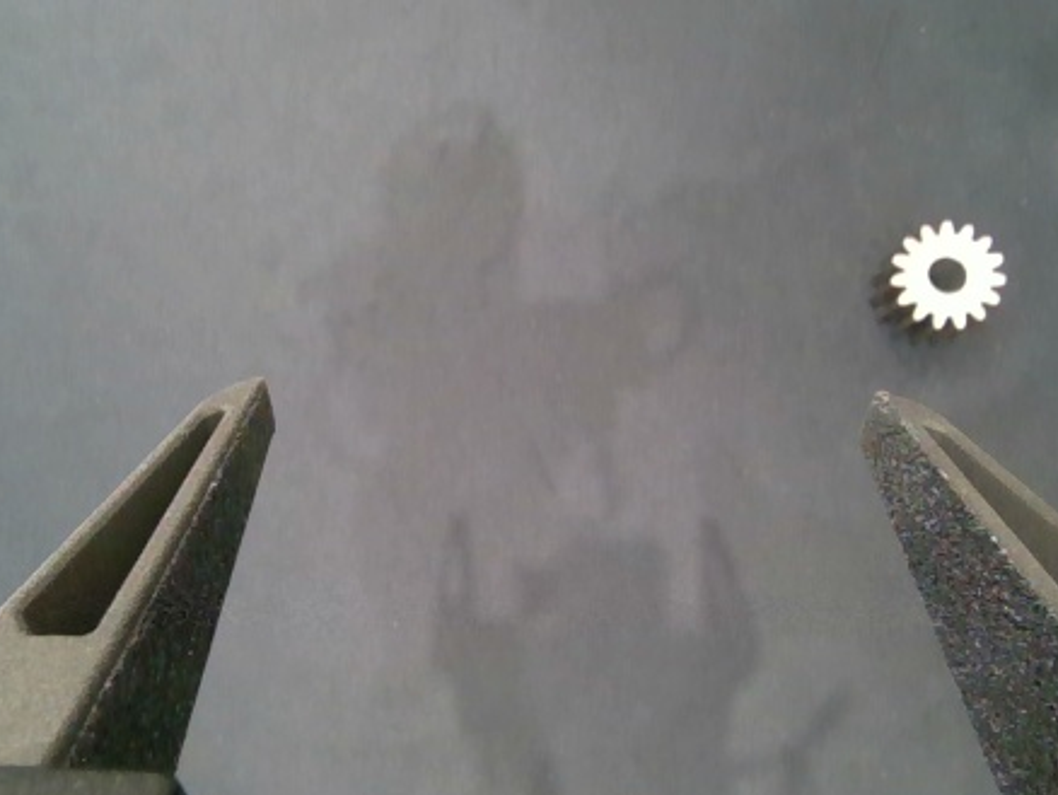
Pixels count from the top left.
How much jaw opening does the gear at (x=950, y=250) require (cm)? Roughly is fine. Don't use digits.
Four centimetres
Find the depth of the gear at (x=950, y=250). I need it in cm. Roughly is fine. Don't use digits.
Thirty centimetres
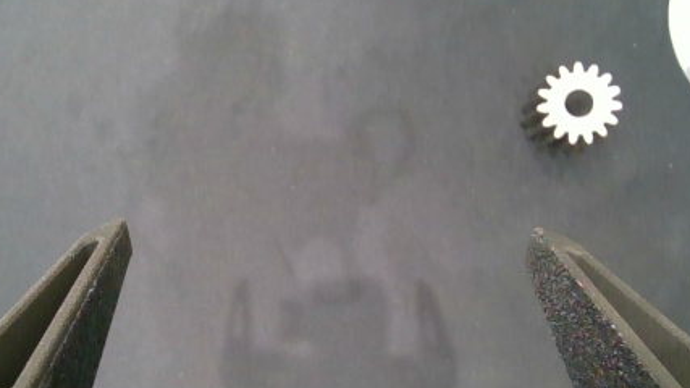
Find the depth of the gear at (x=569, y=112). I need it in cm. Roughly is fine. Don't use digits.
Twenty-eight centimetres
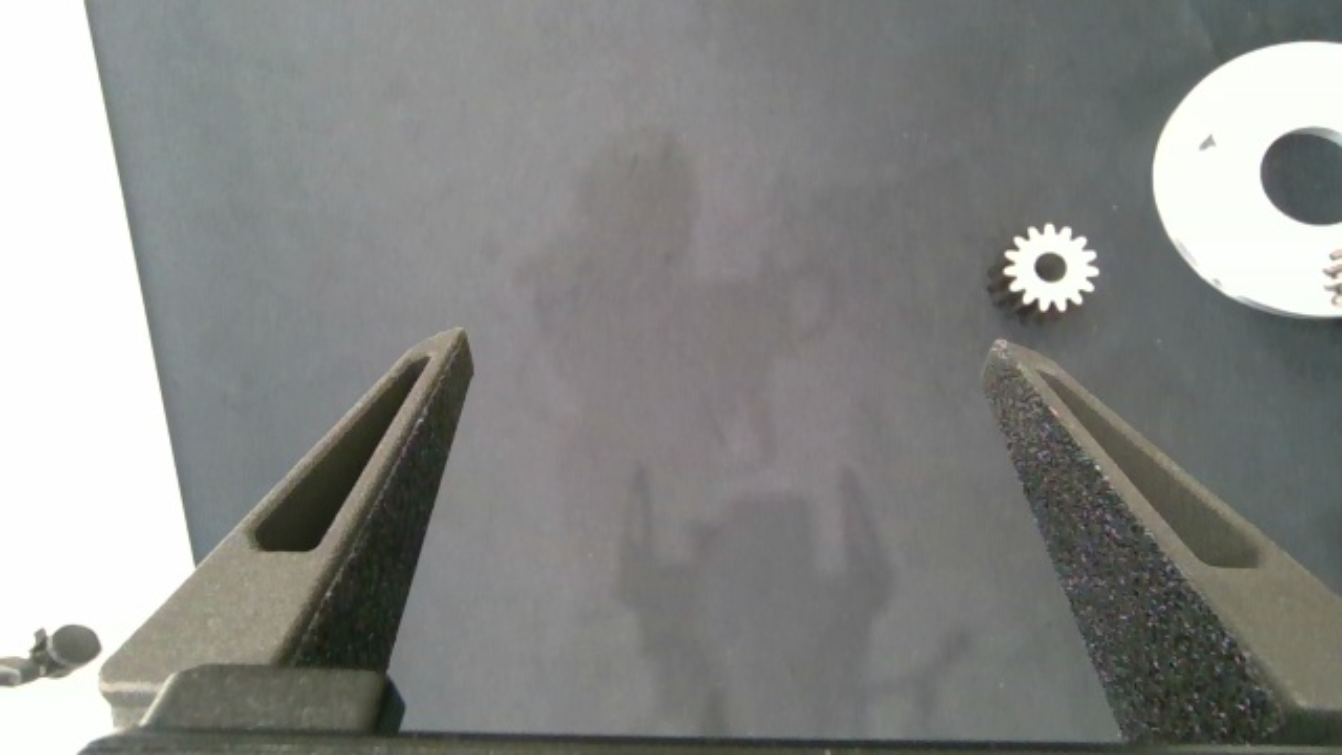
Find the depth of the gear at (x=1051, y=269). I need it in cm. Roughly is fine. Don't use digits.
Thirty-three centimetres
